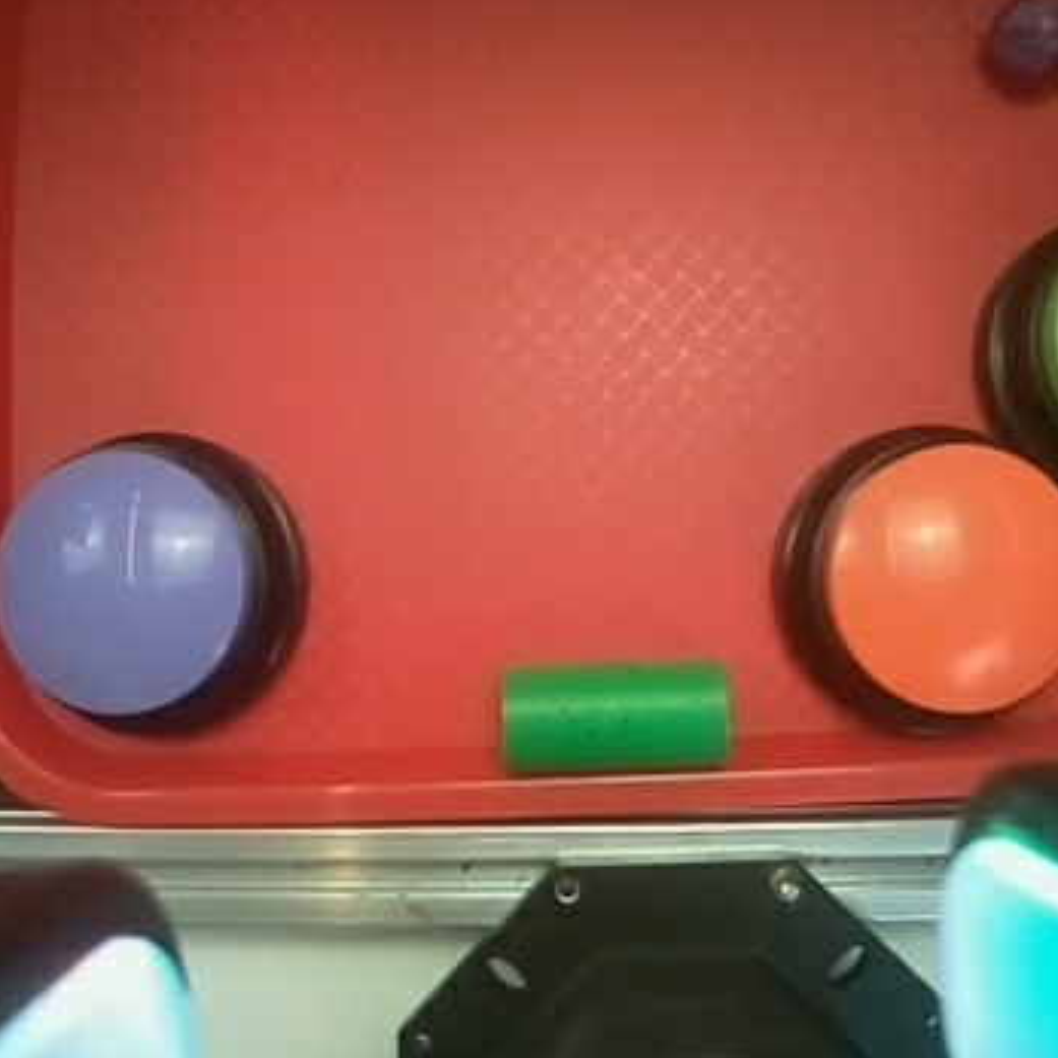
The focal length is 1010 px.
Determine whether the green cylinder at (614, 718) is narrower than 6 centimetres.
yes
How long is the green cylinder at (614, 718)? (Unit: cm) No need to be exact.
6 centimetres
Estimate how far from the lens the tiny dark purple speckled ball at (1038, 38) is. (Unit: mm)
286 millimetres
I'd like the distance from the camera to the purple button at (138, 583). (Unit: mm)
259 millimetres
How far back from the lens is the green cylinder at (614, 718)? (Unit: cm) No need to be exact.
27 centimetres
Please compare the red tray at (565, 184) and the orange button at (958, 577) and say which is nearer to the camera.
the orange button
